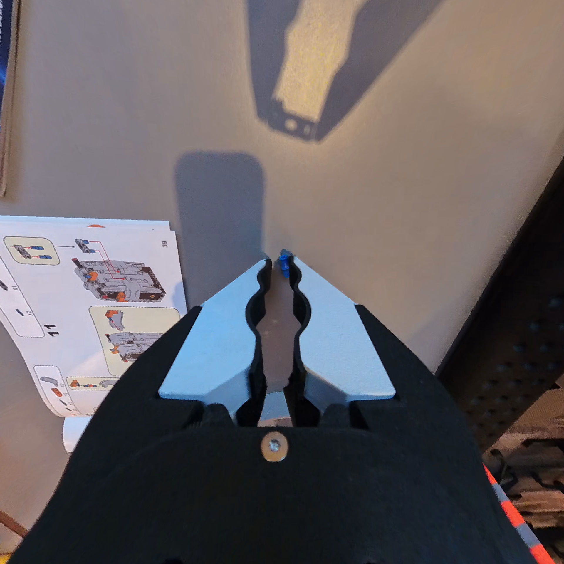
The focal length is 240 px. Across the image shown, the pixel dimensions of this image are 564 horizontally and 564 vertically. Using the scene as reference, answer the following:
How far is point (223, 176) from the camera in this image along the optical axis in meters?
0.13

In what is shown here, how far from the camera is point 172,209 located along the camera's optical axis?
13.5 centimetres

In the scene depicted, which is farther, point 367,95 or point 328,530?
point 367,95

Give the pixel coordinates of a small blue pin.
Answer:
(284,266)

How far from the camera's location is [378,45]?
0.345ft

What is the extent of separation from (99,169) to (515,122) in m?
0.22

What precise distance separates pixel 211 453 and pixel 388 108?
0.507 ft

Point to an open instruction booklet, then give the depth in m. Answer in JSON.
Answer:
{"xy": [91, 305], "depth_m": 0.161}

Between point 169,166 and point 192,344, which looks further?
point 169,166

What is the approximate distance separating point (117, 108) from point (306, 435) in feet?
0.50

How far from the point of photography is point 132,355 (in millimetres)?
183

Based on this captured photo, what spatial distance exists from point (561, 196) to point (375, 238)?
0.337 ft

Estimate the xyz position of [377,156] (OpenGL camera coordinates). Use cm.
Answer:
(5.1, 6.8, -12.8)

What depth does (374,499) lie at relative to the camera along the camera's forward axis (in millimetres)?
43

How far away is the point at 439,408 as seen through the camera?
0.06 m

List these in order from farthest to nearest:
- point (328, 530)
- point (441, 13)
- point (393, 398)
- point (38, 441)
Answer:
point (38, 441)
point (441, 13)
point (393, 398)
point (328, 530)

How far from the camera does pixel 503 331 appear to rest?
173mm

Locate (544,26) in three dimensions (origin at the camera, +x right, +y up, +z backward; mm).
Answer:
(117, 113, -105)

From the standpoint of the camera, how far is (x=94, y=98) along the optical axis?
0.354ft

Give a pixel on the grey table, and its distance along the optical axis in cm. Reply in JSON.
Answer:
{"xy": [381, 198], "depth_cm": 13.9}
